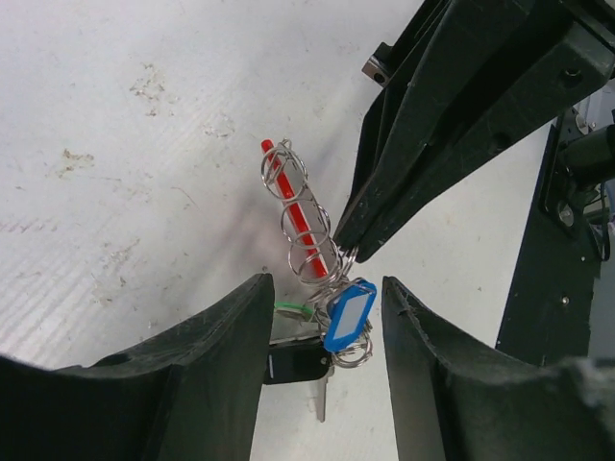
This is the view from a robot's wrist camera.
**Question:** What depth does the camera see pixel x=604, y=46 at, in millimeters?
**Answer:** 131 millimeters.

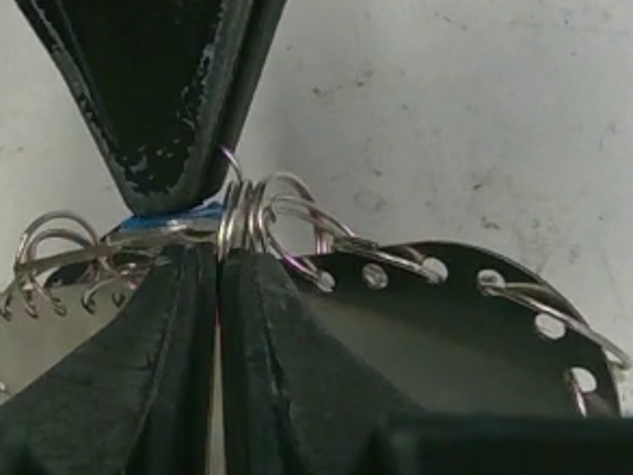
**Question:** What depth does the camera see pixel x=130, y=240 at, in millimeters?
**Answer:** 162 millimeters.

